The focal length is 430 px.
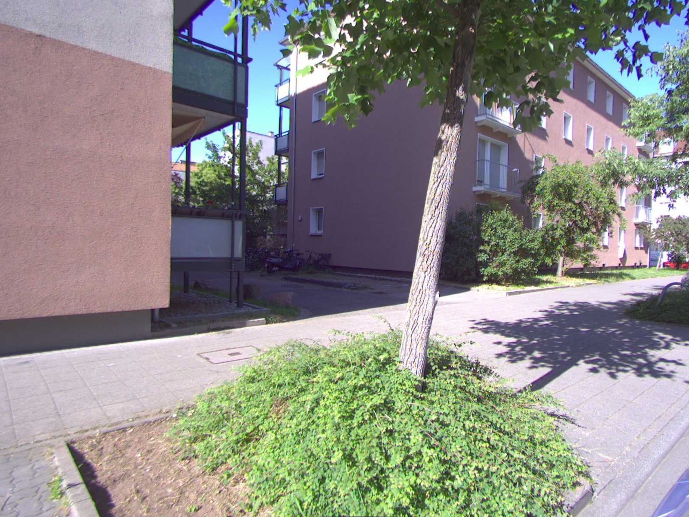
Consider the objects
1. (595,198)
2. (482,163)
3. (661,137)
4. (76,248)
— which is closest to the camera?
(76,248)

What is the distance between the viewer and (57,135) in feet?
17.7

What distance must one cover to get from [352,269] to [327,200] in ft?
12.0

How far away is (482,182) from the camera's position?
60.8 ft

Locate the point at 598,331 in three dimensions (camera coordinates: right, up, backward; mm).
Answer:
(4597, -1276, -7556)

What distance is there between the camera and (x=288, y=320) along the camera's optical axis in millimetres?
7971

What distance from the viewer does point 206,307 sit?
8412 mm

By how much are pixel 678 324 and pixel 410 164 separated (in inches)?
413

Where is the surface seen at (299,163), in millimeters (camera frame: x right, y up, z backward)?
(-2351, 4853, -22745)

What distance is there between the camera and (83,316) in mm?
5797

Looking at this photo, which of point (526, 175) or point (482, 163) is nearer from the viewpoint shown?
point (482, 163)

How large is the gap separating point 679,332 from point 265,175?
89.7 ft

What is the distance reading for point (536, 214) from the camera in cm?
2160

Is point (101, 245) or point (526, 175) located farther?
point (526, 175)

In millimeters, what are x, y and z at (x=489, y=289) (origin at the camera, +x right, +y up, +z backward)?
(4659, -954, -13487)

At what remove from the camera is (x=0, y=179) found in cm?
506

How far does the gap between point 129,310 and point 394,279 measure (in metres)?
11.6

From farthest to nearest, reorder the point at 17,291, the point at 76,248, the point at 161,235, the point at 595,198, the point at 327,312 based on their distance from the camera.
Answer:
the point at 595,198 > the point at 327,312 > the point at 161,235 > the point at 76,248 > the point at 17,291

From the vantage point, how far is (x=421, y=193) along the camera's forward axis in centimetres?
1637

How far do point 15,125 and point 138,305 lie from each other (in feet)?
8.22

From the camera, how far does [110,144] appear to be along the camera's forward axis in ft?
18.9

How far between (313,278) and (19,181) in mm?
12634

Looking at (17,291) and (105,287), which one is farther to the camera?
(105,287)
